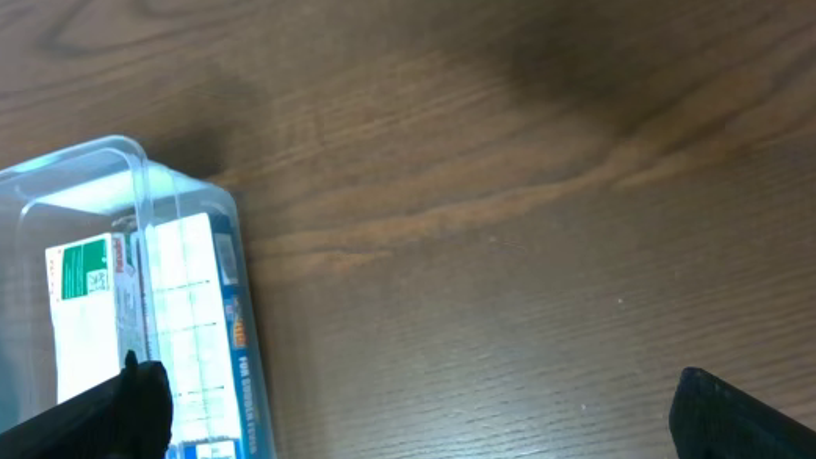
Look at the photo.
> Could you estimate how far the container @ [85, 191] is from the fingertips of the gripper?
roughly 281 mm
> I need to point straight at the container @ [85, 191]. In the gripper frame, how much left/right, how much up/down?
left by 195 mm, down by 35 mm
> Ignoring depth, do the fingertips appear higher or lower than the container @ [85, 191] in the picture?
lower
